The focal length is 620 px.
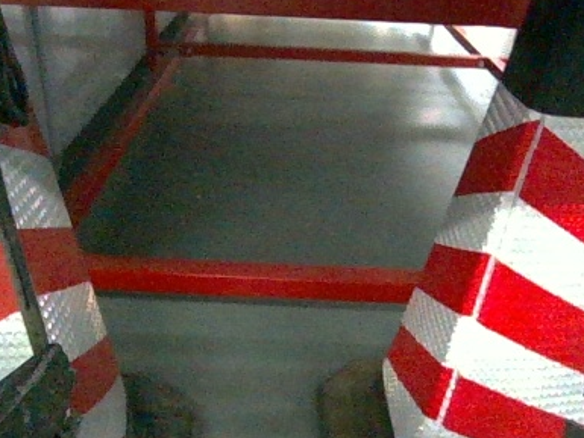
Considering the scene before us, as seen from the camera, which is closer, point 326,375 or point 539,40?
point 539,40

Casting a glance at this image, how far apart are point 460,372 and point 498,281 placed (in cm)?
10.4

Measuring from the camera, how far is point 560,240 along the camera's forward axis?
21.70 inches

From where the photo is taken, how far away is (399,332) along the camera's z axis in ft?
2.53

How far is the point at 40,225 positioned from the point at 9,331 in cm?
8.8

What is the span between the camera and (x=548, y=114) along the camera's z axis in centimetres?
51.2

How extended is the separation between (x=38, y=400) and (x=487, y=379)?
0.58 meters

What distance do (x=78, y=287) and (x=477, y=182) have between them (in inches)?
15.70

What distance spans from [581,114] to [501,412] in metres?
0.30

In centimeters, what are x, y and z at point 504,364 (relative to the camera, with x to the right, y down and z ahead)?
(20.7, 14.3, 59.7)

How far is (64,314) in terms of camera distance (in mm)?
533

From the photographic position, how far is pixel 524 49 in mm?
541

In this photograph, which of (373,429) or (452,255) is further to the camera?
(373,429)

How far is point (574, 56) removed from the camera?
49.5 cm

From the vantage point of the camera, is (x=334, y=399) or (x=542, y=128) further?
(x=334, y=399)

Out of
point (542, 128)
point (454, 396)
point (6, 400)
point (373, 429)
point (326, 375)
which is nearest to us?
point (6, 400)

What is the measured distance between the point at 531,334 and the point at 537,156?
176 mm

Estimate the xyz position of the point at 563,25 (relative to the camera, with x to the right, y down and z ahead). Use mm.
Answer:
(216, -155, 494)

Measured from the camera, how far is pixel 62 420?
97 millimetres

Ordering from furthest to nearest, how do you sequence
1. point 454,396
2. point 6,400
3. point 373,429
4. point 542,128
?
point 373,429 > point 454,396 > point 542,128 > point 6,400

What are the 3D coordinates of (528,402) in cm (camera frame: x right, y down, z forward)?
(23.8, 18.6, 61.5)

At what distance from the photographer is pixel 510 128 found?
21.55 inches

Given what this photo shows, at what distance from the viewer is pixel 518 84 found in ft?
1.79
